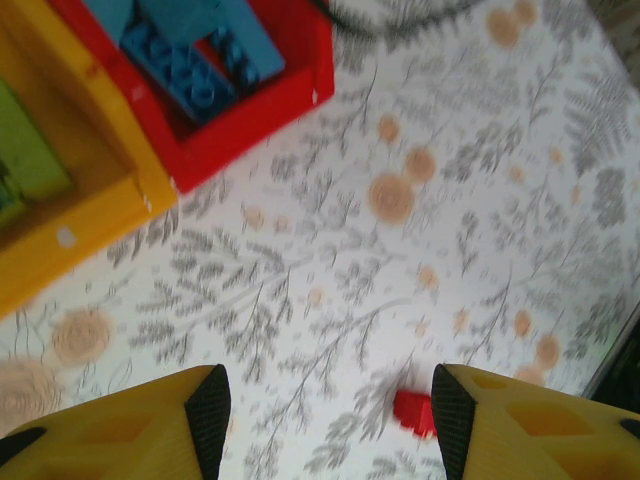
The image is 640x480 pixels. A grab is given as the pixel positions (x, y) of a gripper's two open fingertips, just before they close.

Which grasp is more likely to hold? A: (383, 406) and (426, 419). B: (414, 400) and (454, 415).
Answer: A

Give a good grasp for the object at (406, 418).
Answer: [[399, 441], [406, 379]]

